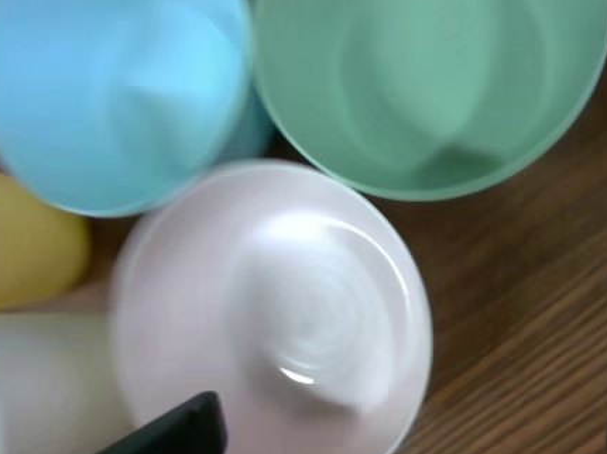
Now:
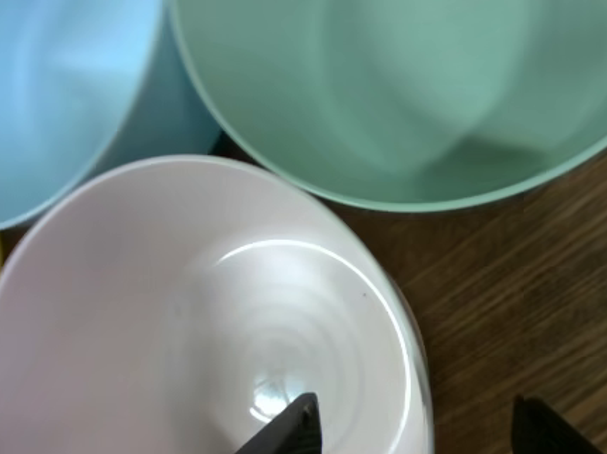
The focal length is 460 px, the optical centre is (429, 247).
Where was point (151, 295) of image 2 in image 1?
[221, 259]
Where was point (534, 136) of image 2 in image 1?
[493, 146]
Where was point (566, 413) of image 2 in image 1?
[515, 334]
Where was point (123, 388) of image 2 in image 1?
[201, 327]
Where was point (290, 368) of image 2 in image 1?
[322, 311]
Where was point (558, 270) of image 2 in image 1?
[509, 238]
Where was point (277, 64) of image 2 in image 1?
[314, 94]
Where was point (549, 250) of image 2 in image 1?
[504, 225]
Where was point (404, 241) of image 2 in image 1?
[404, 220]
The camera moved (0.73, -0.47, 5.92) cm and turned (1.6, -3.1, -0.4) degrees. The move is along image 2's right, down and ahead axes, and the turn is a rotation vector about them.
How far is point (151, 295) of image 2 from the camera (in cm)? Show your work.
In image 1: (221, 259)
Lens distortion: small
Corrected for the turn = (221, 259) rotated by (-1.6, 3.1, 0.4) degrees = (250, 270)
Shift in x = 250 - 151 = 99 px
Pixels from centre = 250 - 429 = -179 px
Depth = (focal length · move right - pixels from centre · move ahead) / shift = (460 · 0.73 - (-179) · 5.92) / 99 = (335.8 - (-1059.68)) / 99 = 1395.48 / 99 = 14.1 cm
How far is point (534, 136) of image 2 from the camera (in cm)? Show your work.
In image 1: (493, 146)
Lens distortion: small
Corrected for the turn = (493, 146) rotated by (-1.6, 3.1, 0.4) degrees = (519, 159)
Shift in y = 159 - 136 = 23 px
Pixels from centre = 159 - 247 = -88 px
Depth = (focal length · move down - pixels from centre · move ahead) / shift = (460 · (-0.47) - (-88) · 5.92) / 23 = (-216.2 - (-520.96)) / 23 = 304.76 / 23 = 13.3 cm
